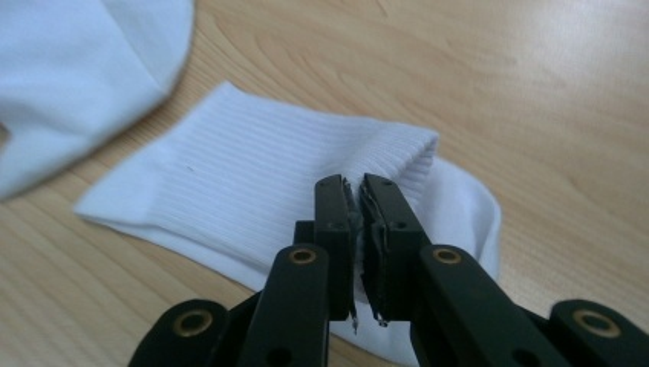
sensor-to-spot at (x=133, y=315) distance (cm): 13.0
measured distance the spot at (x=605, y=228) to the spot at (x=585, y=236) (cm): 0.9
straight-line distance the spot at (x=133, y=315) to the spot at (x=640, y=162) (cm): 22.4
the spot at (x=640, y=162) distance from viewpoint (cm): 14.7
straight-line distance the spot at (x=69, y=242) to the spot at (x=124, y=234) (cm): 2.4
